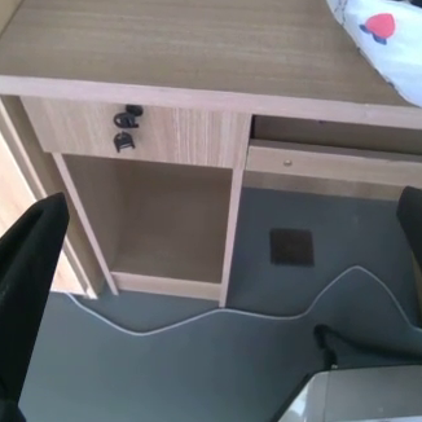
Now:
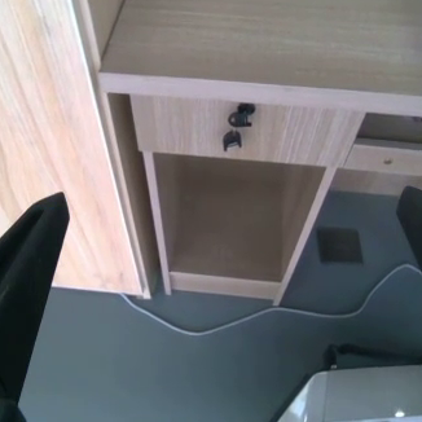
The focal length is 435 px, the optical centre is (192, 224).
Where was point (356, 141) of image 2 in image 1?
[251, 143]
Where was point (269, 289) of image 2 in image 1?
[213, 290]
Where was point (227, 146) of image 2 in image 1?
[119, 148]
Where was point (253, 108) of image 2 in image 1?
[140, 109]
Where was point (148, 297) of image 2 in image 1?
[94, 297]
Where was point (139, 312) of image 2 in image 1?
[86, 312]
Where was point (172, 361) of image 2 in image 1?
[114, 361]
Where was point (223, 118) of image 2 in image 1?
[113, 119]
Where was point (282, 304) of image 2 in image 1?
[228, 306]
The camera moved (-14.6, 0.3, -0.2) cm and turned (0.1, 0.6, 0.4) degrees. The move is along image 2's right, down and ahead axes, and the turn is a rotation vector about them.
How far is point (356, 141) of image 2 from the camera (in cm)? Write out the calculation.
Same point in image 1: (251, 143)
Lens distortion: small
With the camera's turn undone = (251, 143) rotated by (-0.1, -0.6, -0.4) degrees = (246, 144)
Disparity in x = 246 − 356 = -110 px
Pixels from centre = 246 − 192 = 54 px
Depth = (focal length × move right − pixels from centre × move ahead) ÷ disparity = (435 × (-14.6) − 54 × (-0.2)) ÷ (-110) = (-6351 − (-10.8)) ÷ (-110) = -6340.2 ÷ (-110) = 57.6 cm
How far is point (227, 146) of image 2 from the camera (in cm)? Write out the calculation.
Same point in image 1: (119, 148)
Lens distortion: small
With the camera's turn undone = (119, 148) rotated by (-0.1, -0.6, -0.4) degrees = (114, 149)
Disparity in x = 114 − 227 = -113 px
Pixels from centre = 114 − 192 = -78 px
Depth = (focal length × move right − pixels from centre × move ahead) ÷ disparity = (435 × (-14.6) − (-78) × (-0.2)) ÷ (-113) = (-6351 − 15.6) ÷ (-113) = -6366.6 ÷ (-113) = 56.3 cm
